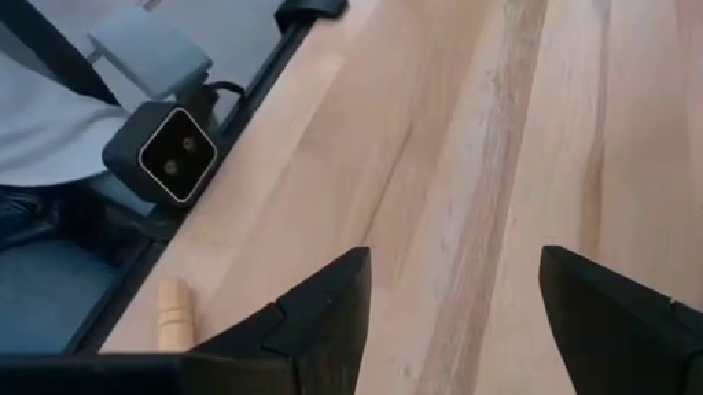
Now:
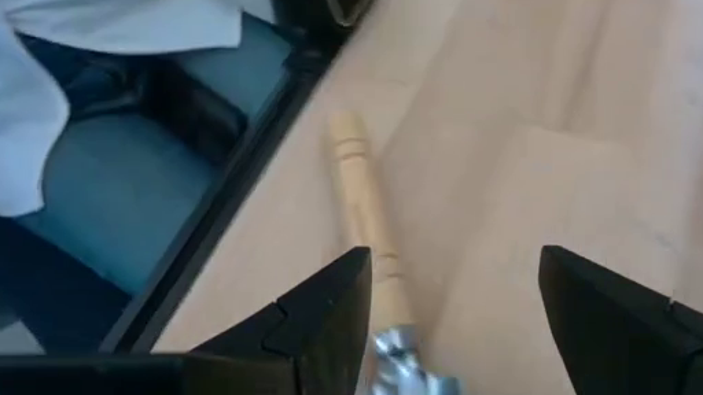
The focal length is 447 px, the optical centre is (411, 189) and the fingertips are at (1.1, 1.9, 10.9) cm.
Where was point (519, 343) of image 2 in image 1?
out of view
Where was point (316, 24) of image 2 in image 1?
[160, 201]
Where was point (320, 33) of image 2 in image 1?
[166, 206]
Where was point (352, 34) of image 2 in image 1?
[195, 202]
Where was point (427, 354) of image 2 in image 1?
out of view
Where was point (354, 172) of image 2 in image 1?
[171, 335]
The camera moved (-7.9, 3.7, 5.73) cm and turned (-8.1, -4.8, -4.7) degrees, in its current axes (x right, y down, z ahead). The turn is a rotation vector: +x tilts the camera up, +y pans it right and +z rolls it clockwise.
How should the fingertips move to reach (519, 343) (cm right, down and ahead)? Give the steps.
Match in image 1: out of view, so can't triangulate
Estimated depth ≈ 14.3 cm
Right of the camera = (x - centre x) * depth / focal length = (519 - 411) * 14.3 / 447 = 3.5 cm
Down from the camera = (y - centre y) * depth / focal length = (343 - 189) * 14.3 / 447 = 4.9 cm
From the fingertips = (right, down, depth) - fingertips = (3.5, 4.9, 14.3) - (1.1, 1.9, 10.9) = (2.4, 3.0, 3.4) cm
Would the fingertips close on that exact spot? no
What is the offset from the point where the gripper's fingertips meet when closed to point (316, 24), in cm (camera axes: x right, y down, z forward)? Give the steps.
Match in image 1: (160, 201)
Lens distortion: small
Without the rotation = (160, 201) rotated by (8.1, 4.8, 4.7) degrees = (208, 120)
Parallax in x = 208 - 316 = -108 px
Pixels from centre = 208 - 411 = -203 px
Depth = (focal length * move right - pixels from centre * move ahead) / parallax = (447 * (-7.9) - (-203) * 5.73) / (-108) = (-3531.3 - (-1163.19)) / (-108) = -2368.11 / (-108) = 21.9 cm
Right of the camera = (x - centre x) * depth / focal length = (316 - 411) * 21.9 / 447 = -4.7 cm
Down from the camera = (y - centre y) * depth / focal length = (24 - 189) * 21.9 / 447 = -8.1 cm
From the fingertips = (right, down, depth) - fingertips = (-4.7, -8.1, 21.9) - (1.1, 1.9, 10.9) = (-5.8, -10.0, 11.0) cm
Would the fingertips close on that exact spot? no
